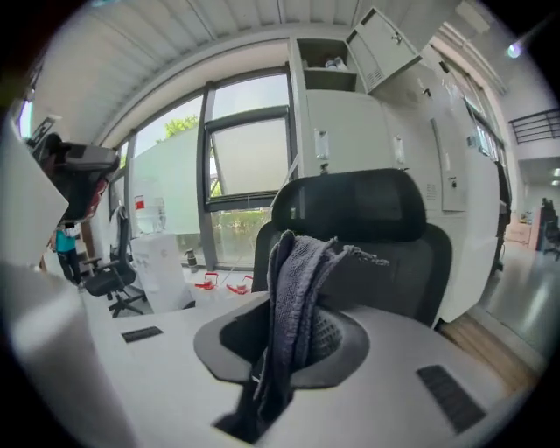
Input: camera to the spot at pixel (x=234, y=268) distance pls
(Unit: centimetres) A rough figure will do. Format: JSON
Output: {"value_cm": 132}
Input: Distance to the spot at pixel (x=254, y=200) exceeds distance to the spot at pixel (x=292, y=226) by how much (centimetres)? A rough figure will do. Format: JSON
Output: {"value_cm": 81}
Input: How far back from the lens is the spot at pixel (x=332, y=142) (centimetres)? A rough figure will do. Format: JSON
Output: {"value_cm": 38}
